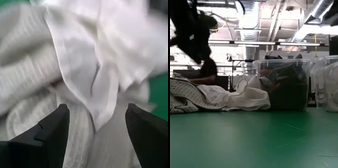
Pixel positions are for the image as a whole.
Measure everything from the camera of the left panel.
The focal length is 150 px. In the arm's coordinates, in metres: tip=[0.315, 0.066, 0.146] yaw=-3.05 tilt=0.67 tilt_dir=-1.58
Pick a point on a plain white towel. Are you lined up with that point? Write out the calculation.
Plain white towel: at (119, 37)
Where the gripper would land if lowered vertically: (87, 120)
Offset right in the image ≈ 0.044 m
Offset up in the image ≈ 0.110 m
Image right, in the arm's axes = (cos(yaw), sin(yaw)) = (cos(-3.05), sin(-3.05)) = (-0.996, -0.091)
Image up, in the arm's axes = (-sin(yaw), cos(yaw)) = (0.091, -0.996)
Move = offset right × image right + offset up × image up = 0.044 × (-0.996, -0.091) + 0.110 × (0.091, -0.996) = (-0.034, -0.114) m
New position = tip + move = (0.315, 0.066) + (-0.034, -0.114) = (0.281, -0.048) m
Distance to move = √((-0.034)² + (-0.114)²) = 0.119 m
Lined up (within 0.02 m)? 0.119 ≥ 0.02, so no
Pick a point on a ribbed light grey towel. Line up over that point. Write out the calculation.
Ribbed light grey towel: at (2, 94)
Where the gripper would land if lowered vertically: (87, 120)
Offset right in the image ≈ -0.106 m
Offset up in the image ≈ 0.034 m
Image right, in the arm's axes = (cos(yaw), sin(yaw)) = (cos(-3.05), sin(-3.05)) = (-0.996, -0.091)
Image up, in the arm's axes = (-sin(yaw), cos(yaw)) = (0.091, -0.996)
Move = offset right × image right + offset up × image up = -0.106 × (-0.996, -0.091) + 0.034 × (0.091, -0.996) = (0.109, -0.024) m
New position = tip + move = (0.315, 0.066) + (0.109, -0.024) = (0.424, 0.042) m
Distance to move = √(0.109² + (-0.024)²) = 0.112 m
Lined up before the move (within 0.02 m)? 0.112 ≥ 0.02, so no
